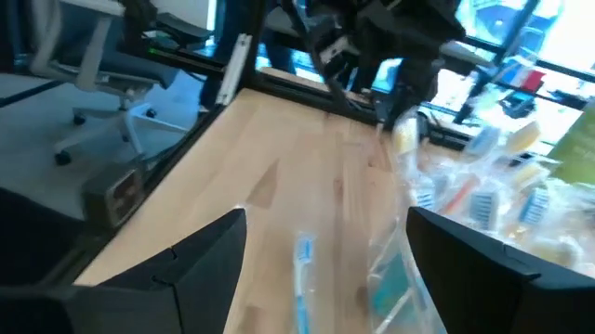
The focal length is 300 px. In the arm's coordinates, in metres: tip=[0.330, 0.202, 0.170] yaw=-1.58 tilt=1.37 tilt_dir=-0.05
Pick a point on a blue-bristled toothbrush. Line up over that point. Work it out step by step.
Blue-bristled toothbrush: pixel (484, 205)
Where the gripper would land: below the picture
Error right in the picture: about 0.115 m
Error up in the picture: about 0.068 m
Picture right, in the arm's axes = (cos(yaw), sin(yaw)) = (cos(-1.58), sin(-1.58)) = (-0.009, -1.000)
Picture up, in the arm's axes = (-sin(yaw), cos(yaw)) = (1.000, -0.009)
Move = error right * picture right + error up * picture up = 0.115 * (-0.009, -1.000) + 0.068 * (1.000, -0.009) = (0.067, -0.116) m
Target = tip + move = (0.330, 0.202) + (0.067, -0.116) = (0.397, 0.086) m
Length of the move = sqrt(0.067^2 + (-0.116)^2) = 0.134 m
Lined up before moving (within 0.02 m)? 0.134 >= 0.02, so no
